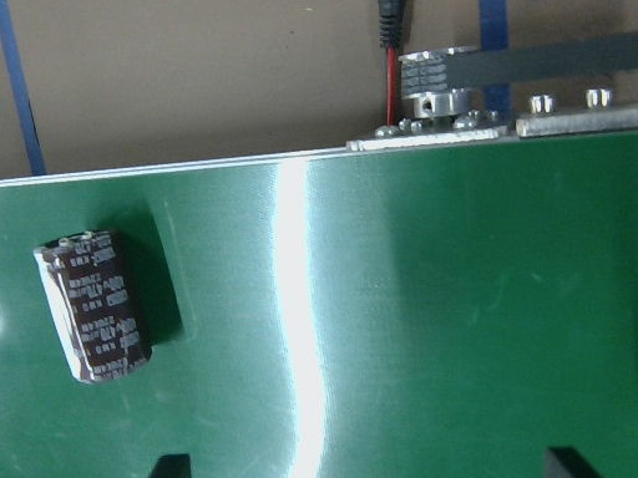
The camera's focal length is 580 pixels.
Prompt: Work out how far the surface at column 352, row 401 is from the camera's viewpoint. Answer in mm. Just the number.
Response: 207

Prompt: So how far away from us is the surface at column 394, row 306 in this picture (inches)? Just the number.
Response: 7.6

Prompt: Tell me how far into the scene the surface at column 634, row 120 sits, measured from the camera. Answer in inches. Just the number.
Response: 6.0

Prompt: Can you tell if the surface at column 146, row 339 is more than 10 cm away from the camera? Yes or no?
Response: Yes

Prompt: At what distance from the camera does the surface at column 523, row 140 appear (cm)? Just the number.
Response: 16.4

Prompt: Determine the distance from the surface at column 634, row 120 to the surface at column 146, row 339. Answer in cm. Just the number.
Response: 18.6

